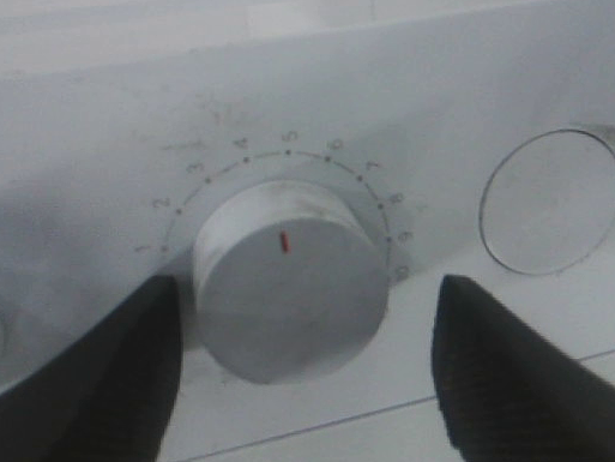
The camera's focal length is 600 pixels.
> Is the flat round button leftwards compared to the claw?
no
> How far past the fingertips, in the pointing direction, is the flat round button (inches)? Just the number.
0.8
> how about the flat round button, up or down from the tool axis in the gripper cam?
up
